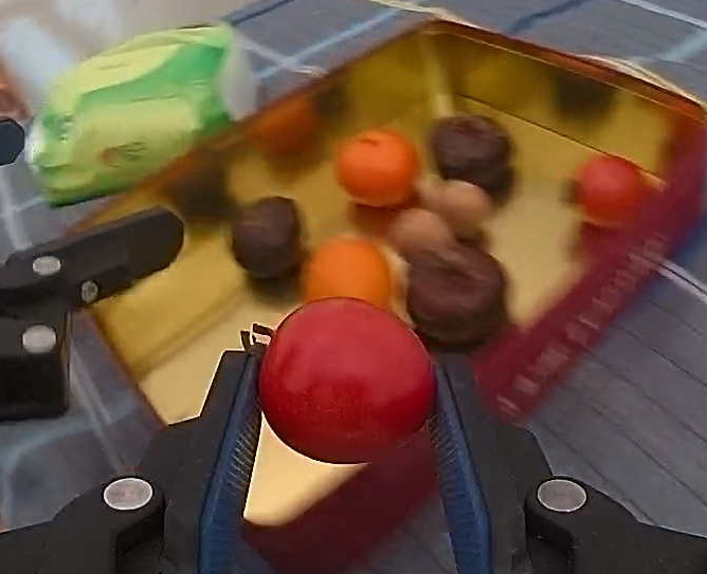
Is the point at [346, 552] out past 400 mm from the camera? No
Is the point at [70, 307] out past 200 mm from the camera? No
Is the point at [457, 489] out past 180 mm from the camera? No
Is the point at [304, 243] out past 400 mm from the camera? No
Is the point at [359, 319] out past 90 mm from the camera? Yes
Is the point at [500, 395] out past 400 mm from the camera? No
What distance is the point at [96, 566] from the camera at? I'd estimate 63 mm.
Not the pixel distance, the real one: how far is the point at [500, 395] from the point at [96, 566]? The distance is about 152 mm.
